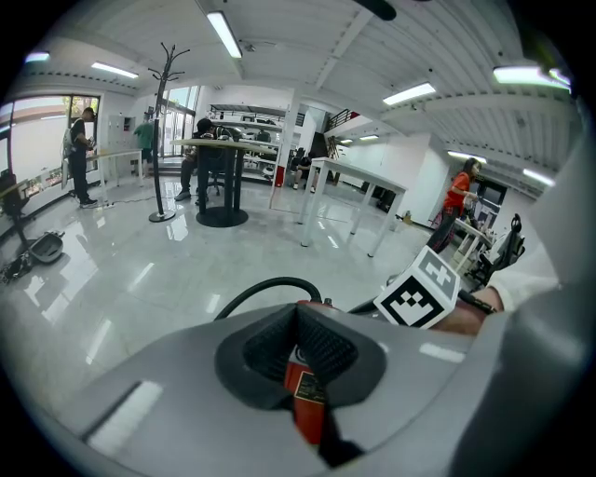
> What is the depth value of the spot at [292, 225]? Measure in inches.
roughly 59.9 in
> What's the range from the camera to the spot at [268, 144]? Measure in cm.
roughly 265.8 cm
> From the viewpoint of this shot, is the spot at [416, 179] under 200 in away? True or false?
true
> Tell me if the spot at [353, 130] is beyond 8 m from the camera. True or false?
false
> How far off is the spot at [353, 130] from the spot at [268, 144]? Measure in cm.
roughly 364.6 cm
